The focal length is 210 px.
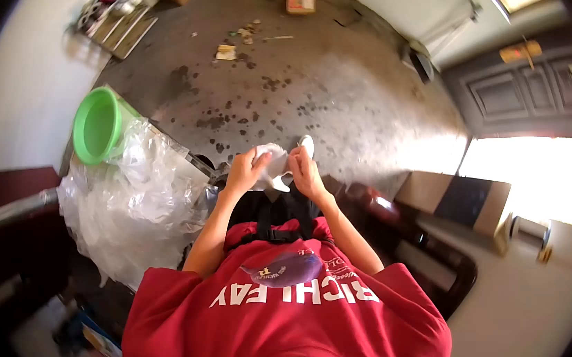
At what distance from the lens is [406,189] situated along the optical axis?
1.317 meters

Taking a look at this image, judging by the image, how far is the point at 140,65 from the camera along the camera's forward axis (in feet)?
3.609

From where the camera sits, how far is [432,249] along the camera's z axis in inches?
32.95

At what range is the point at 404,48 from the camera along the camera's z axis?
1.249 metres

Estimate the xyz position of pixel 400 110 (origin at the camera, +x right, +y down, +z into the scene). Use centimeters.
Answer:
(84.7, -50.8, 135.8)

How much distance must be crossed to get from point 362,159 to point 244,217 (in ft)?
3.479

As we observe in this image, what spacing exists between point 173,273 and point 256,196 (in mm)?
372

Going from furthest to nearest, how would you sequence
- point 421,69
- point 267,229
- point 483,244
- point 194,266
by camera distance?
point 421,69
point 483,244
point 267,229
point 194,266

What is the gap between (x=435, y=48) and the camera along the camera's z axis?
1.067m

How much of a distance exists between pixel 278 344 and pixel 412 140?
161.5 cm

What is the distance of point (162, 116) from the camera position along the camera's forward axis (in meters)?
1.208

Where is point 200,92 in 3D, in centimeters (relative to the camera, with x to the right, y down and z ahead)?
(-57.2, -57.2, 125.0)

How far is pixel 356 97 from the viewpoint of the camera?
134.4 centimetres

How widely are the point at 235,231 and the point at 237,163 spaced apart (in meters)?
0.165

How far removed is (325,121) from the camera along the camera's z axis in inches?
53.88

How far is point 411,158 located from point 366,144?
1.315ft

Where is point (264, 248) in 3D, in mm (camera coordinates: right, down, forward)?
(-43, 136, 396)

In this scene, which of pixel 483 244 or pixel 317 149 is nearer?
pixel 483 244

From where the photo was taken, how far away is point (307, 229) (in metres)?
0.497

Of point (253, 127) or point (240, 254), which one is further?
point (253, 127)

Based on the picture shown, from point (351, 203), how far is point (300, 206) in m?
0.456

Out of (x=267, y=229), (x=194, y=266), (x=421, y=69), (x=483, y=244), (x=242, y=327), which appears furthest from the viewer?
(x=421, y=69)
